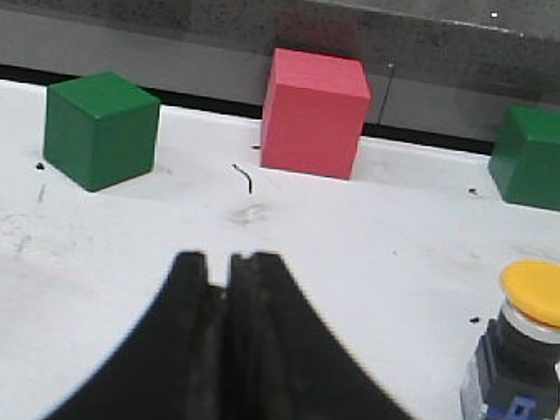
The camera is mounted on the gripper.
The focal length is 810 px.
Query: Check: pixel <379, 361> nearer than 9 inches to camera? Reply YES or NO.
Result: NO.
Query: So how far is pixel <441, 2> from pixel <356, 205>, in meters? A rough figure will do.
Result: 0.17 meters
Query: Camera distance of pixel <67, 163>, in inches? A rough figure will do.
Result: I'd say 18 inches.
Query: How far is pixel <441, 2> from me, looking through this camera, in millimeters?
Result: It's about 577 millimeters away.
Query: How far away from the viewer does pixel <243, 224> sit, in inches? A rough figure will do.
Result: That's 18 inches.
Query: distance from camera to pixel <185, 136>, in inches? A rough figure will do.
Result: Approximately 21 inches.
